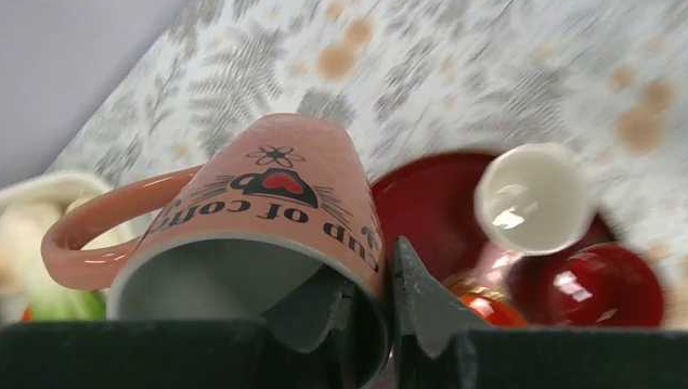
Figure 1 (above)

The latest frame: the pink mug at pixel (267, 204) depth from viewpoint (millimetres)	106
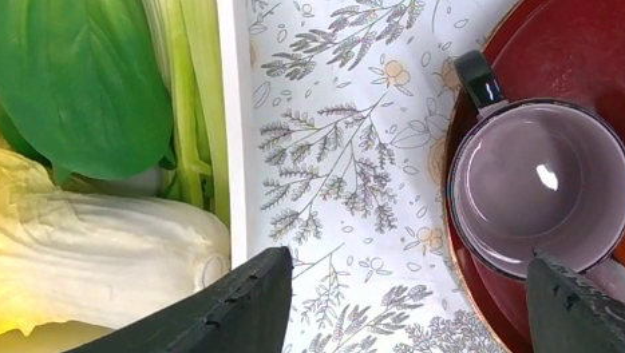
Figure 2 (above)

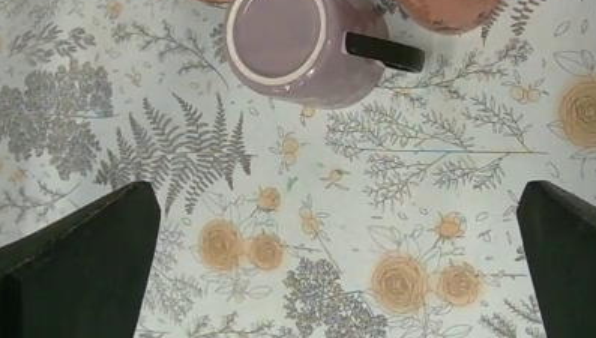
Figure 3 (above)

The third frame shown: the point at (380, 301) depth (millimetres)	460
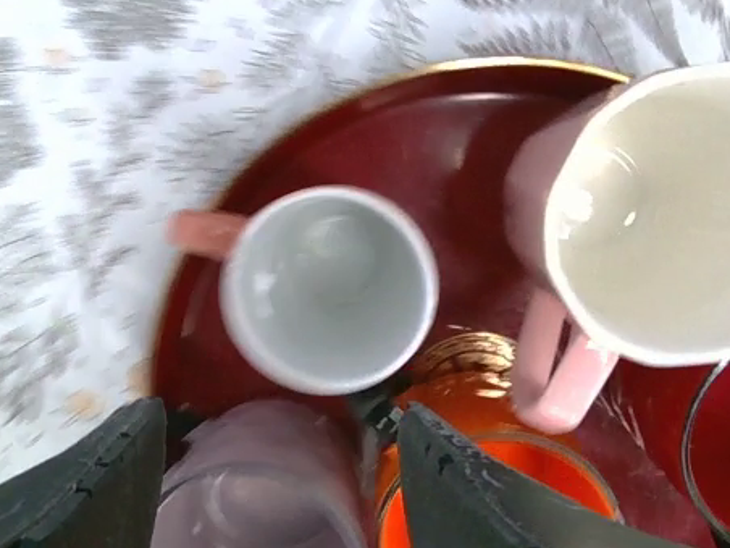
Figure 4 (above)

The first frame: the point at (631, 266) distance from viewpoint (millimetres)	357
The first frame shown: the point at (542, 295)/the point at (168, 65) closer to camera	point at (542, 295)
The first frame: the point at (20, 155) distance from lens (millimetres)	517
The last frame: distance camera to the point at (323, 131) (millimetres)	306
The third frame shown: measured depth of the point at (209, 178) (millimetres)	523
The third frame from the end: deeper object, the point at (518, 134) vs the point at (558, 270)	point at (518, 134)
